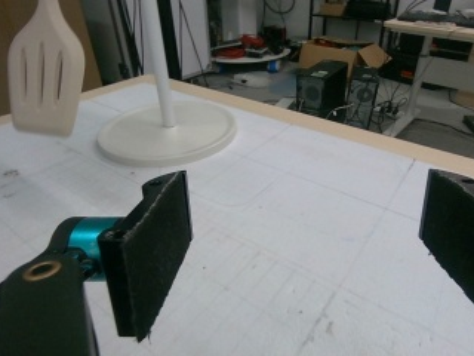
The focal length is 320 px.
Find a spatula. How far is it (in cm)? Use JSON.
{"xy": [46, 57], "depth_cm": 25.4}
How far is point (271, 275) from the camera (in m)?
0.28
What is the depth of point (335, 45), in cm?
283.7
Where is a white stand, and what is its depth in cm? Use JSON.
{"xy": [169, 134], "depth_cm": 48.5}
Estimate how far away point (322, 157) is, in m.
0.45
